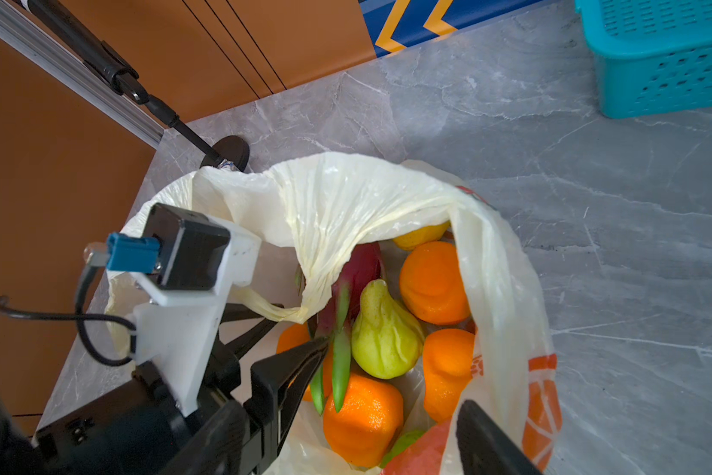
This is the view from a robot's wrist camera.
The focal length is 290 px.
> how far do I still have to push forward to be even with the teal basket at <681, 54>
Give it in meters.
0.189 meters.
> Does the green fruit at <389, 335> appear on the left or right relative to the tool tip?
Right.
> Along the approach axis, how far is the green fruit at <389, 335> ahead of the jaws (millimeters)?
132 millimeters.
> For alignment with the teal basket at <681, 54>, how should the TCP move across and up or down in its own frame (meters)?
0.250 meters to the right; 0.112 meters up.
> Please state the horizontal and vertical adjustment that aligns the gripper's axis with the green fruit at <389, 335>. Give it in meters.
0.037 meters to the right; 0.089 meters down.
